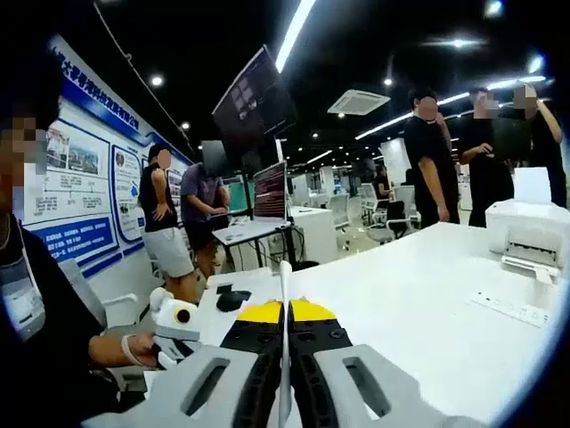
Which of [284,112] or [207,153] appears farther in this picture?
[207,153]

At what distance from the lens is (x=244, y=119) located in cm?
76.8

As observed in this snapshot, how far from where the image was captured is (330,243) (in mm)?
2068

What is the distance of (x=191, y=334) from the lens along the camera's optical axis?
22.3cm

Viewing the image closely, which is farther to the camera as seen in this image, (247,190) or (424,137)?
(247,190)

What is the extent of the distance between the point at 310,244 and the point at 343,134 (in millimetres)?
3961

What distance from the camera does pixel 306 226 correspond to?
200.5cm

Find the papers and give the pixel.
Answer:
[284,278]

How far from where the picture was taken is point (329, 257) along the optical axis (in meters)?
2.092

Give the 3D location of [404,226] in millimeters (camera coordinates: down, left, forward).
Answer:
(108, -1287, 1725)

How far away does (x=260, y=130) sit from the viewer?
72.3 centimetres

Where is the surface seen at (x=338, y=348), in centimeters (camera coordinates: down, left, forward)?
(5.2, -2.1, 5.9)

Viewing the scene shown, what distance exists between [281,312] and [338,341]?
41 millimetres

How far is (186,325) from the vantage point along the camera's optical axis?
0.223 metres

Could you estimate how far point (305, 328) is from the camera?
0.077m

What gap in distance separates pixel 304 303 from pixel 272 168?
730mm

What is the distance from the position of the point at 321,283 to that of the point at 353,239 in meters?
3.031

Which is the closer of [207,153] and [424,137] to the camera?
[424,137]

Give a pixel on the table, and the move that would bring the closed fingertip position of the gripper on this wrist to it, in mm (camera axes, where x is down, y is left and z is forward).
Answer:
[410,285], offset (116, -299, 241)

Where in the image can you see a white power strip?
(511, 309)

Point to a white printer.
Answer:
[533, 228]
